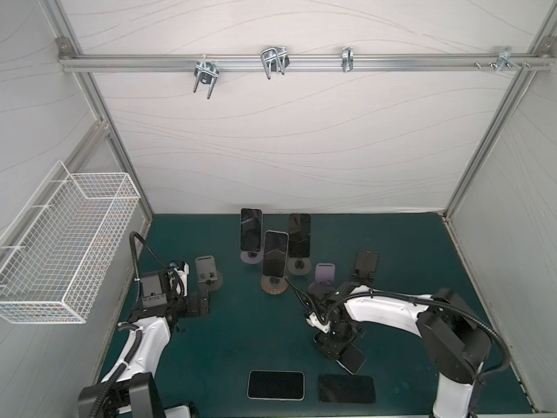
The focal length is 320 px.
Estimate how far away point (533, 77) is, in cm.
86.0
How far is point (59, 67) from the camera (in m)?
0.79
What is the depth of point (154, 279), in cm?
68.5
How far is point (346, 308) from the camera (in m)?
0.66
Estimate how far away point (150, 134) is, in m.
1.00
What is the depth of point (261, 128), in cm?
98.3
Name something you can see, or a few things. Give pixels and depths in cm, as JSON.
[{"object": "white-edged phone", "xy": [268, 385], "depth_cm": 82.5}, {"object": "black phone", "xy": [333, 387], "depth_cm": 82.3}, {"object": "back right dark phone", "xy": [299, 227], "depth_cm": 100.8}, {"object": "pink-edged phone", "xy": [276, 244], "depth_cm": 94.4}, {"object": "metal U-bolt clamp", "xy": [206, 71], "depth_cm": 81.6}, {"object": "grey round stand back", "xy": [297, 266], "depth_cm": 109.6}]
